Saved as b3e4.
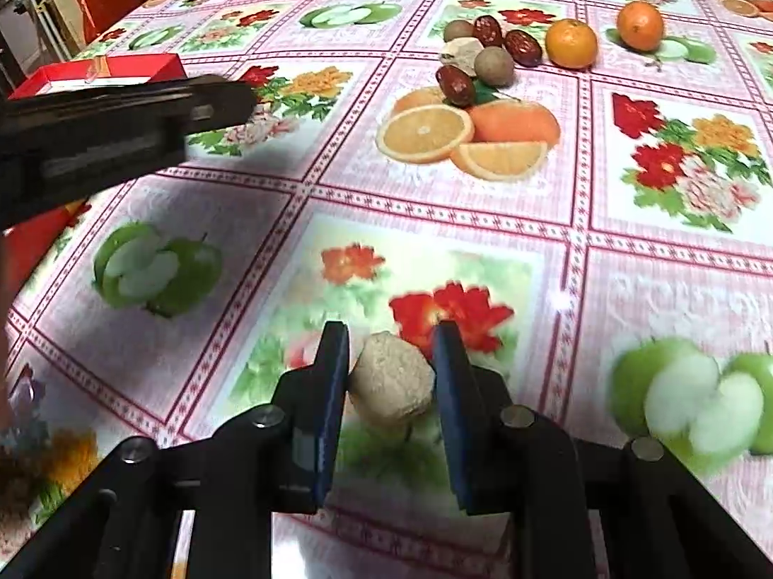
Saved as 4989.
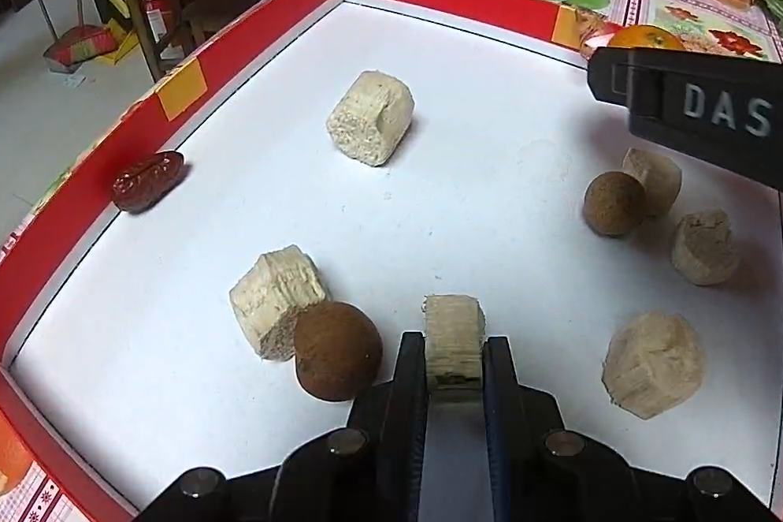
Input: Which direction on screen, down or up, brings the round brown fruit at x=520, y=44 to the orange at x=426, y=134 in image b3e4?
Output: down
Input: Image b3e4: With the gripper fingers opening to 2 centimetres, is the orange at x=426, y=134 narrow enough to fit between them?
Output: no
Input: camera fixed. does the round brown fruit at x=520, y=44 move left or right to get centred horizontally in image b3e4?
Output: left
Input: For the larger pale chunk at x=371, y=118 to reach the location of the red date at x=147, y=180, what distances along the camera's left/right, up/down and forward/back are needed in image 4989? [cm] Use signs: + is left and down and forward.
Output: (8.5, 2.0, -0.6)
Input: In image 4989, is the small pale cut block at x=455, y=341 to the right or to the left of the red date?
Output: right
